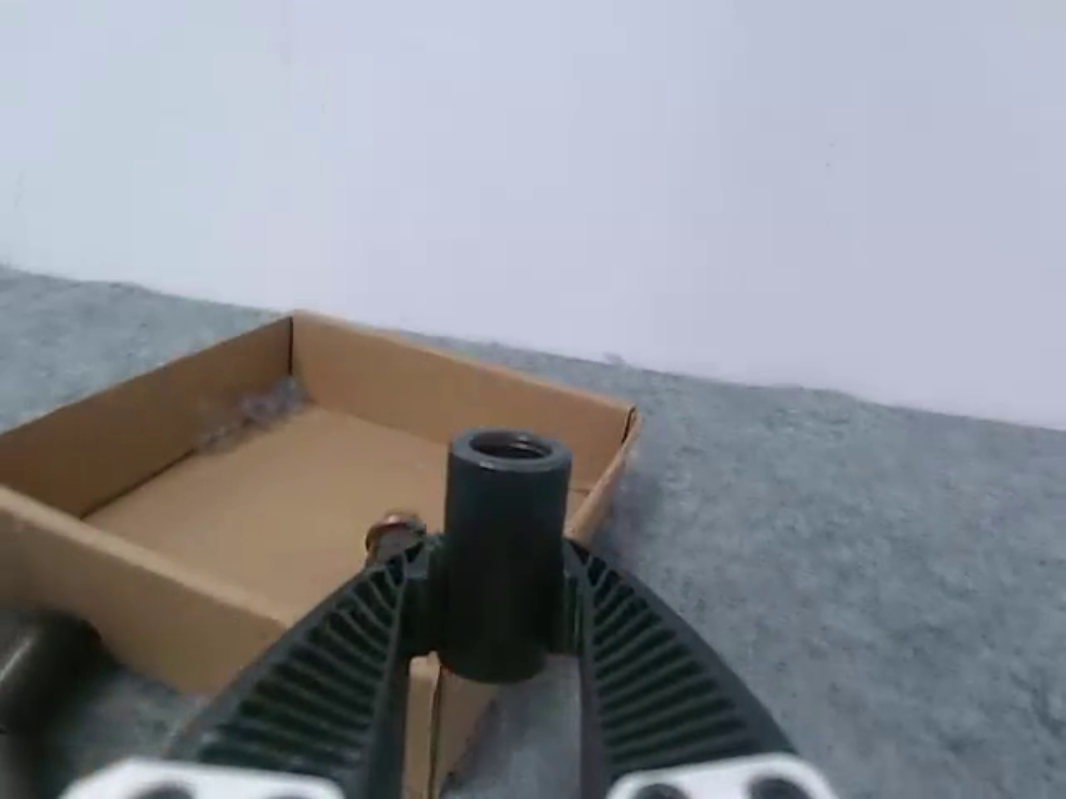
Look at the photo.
width of the sleeve:
1.9 cm
camera depth of the sleeve:
11.3 cm
the sleeve real-world length:
4.0 cm
